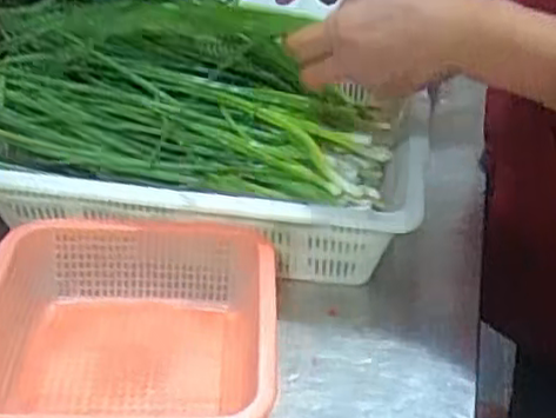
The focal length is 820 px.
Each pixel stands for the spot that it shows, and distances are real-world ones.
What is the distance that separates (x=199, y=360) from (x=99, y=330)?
86mm

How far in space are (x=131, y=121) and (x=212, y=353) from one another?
226mm

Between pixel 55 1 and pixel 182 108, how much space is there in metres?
0.196

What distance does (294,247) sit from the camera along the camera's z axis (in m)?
0.729

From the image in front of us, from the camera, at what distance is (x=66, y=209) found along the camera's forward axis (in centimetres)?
72.6

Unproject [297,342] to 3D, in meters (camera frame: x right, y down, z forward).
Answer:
(0.017, 0.111, 0.692)

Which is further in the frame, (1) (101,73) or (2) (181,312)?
(1) (101,73)

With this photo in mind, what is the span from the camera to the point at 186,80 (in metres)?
0.778

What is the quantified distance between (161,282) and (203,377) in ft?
0.365

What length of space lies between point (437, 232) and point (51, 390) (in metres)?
0.375

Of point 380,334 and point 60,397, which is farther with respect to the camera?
point 380,334

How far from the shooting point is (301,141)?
743 mm

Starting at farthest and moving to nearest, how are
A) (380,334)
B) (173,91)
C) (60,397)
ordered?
1. (173,91)
2. (380,334)
3. (60,397)

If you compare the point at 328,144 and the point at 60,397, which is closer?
the point at 60,397

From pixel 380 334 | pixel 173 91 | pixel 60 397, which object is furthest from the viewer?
pixel 173 91

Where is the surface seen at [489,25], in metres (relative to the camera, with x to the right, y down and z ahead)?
(0.141, -0.122, 0.536)

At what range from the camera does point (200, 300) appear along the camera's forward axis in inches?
28.65

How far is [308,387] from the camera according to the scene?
0.656m

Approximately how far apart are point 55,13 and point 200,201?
0.304 m

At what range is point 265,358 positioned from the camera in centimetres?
57.2

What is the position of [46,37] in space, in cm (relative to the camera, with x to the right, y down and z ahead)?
(-22.2, -16.6, 81.1)

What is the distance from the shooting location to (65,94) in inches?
30.40

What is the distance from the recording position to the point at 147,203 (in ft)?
2.265
